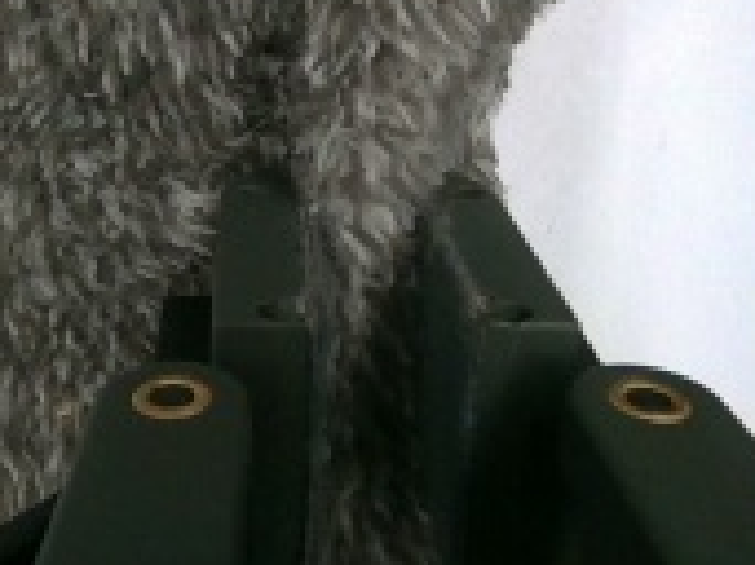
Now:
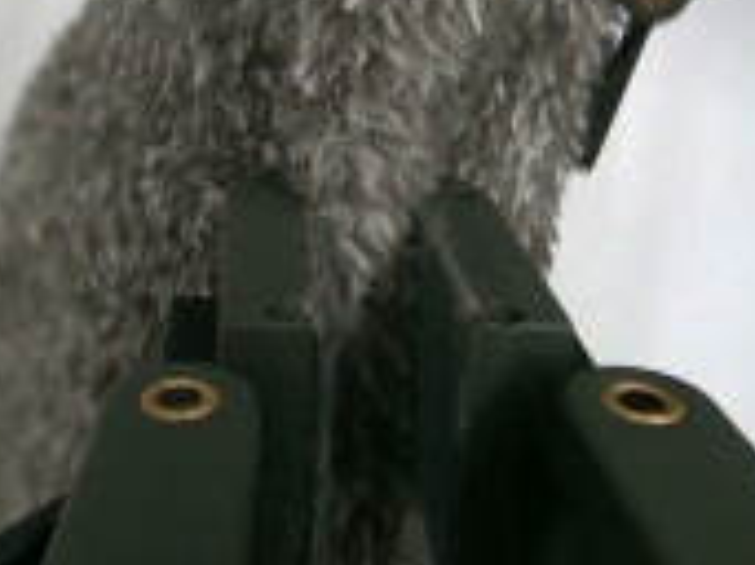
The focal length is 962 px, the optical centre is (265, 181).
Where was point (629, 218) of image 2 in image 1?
[587, 112]
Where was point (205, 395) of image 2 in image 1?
on the gripper
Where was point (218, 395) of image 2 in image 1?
on the gripper
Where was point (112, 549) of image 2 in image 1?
on the gripper
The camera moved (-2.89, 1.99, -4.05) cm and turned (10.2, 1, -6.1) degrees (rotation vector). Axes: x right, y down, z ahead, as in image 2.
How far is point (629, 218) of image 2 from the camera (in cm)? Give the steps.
Match in image 1: (587, 112)
Lens distortion: small
With the camera's turn undone = (587, 112) rotated by (-10.2, -1, 6.1) degrees = (567, 317)
Parallax in y = 317 - 218 = 99 px
Pixels from centre = 317 - 181 = 136 px
Depth = (focal length * move down - pixels from centre * move ahead) / parallax = (962 * 1.99 - 136 * (-4.05)) / 99 = (1914.38 - (-550.8)) / 99 = 2465.18 / 99 = 24.9 cm
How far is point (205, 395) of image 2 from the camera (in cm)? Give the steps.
Match in image 1: it moves with the camera, so can't triangulate
Depth by eye ≈ 7.0 cm
